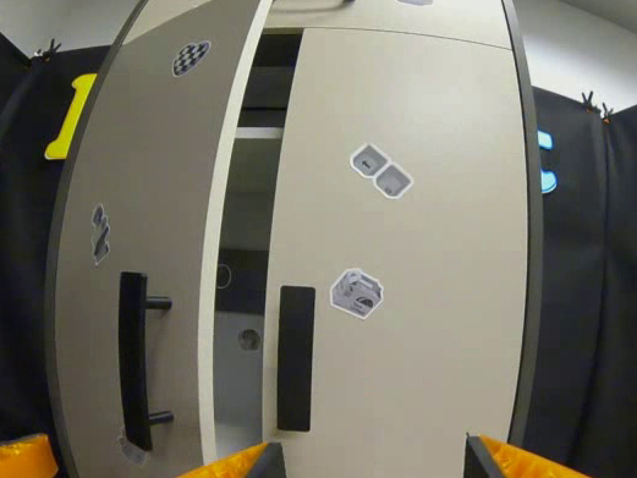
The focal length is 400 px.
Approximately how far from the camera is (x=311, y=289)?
30.7 cm

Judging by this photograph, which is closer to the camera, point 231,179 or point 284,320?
point 284,320

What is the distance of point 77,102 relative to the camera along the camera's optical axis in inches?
31.21

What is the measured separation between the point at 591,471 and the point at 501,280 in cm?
110.4

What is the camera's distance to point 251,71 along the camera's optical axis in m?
0.537

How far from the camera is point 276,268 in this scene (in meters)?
0.344

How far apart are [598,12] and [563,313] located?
6.079 feet

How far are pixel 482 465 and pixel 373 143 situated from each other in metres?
0.321

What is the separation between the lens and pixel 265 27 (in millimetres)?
422

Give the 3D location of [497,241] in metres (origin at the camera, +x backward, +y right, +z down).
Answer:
(-0.340, 0.167, 0.000)

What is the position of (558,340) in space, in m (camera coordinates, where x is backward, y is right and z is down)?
(-0.925, 0.679, 0.321)

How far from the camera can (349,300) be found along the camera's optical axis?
1.105 feet

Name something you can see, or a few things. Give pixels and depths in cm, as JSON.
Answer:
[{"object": "cabinet", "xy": [243, 224], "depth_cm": 65.5}]

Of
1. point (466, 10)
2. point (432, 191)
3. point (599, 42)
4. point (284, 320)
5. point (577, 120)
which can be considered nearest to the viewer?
point (284, 320)

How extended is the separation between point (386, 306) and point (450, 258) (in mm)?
77

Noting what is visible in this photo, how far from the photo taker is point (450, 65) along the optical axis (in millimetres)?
376

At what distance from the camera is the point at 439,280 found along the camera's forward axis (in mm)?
337

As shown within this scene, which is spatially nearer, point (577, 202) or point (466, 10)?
point (466, 10)
